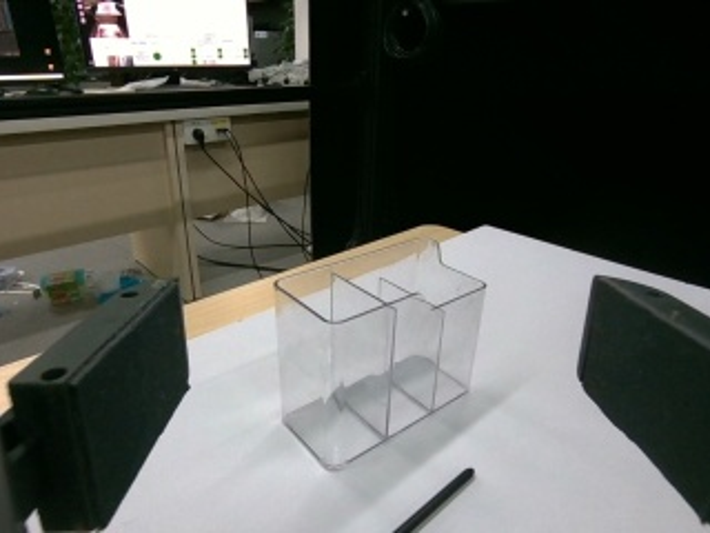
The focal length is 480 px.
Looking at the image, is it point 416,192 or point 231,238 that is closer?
point 416,192

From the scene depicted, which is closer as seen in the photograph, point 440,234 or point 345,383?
point 345,383

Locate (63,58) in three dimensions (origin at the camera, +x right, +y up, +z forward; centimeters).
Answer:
(-96.8, 68.9, 156.7)

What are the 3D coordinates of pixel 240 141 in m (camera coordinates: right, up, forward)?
(-0.407, 0.445, 1.703)

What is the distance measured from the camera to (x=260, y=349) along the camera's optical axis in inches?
15.48

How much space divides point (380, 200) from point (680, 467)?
1482mm

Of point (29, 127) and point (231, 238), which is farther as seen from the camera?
point (231, 238)

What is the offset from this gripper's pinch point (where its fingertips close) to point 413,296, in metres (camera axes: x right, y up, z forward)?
(0.025, -0.009, 0.152)

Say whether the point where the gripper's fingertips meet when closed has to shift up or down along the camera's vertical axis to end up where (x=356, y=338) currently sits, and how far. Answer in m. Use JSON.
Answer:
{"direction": "down", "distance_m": 0.030}

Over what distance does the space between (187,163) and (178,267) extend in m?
0.405

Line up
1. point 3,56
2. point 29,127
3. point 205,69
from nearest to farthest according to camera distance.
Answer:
point 29,127, point 3,56, point 205,69

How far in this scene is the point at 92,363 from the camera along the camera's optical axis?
2.28 inches

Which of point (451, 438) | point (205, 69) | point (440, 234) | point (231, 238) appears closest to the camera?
point (451, 438)

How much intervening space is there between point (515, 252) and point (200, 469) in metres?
0.452

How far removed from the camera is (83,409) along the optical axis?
56mm

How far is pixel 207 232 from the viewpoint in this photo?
242.0 centimetres

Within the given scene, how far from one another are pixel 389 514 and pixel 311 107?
1.329 metres

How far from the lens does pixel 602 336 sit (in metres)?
0.080

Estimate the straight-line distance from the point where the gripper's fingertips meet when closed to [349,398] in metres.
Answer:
0.163

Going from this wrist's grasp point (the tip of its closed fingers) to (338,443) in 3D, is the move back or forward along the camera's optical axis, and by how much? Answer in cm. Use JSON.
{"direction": "forward", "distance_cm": 15.8}

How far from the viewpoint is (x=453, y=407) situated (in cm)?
33.3

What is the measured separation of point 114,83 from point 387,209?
108.4cm

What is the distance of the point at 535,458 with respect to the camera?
0.957 ft

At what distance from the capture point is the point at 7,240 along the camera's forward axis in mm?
1326

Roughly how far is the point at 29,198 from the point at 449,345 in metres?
1.428

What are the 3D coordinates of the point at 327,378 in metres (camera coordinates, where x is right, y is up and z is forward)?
(-0.015, -0.059, 0.255)

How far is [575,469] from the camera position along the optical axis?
0.936 ft
